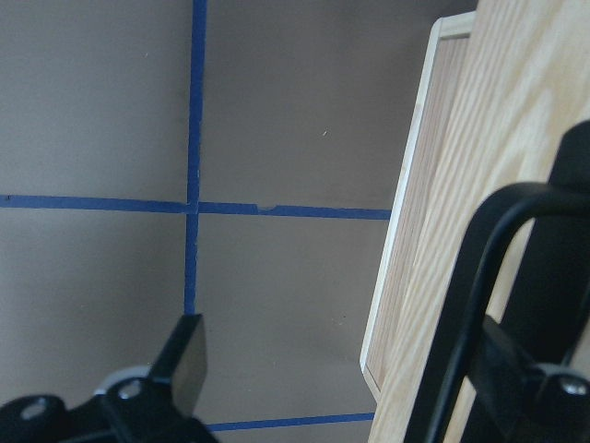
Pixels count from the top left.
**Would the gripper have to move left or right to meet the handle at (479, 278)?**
right

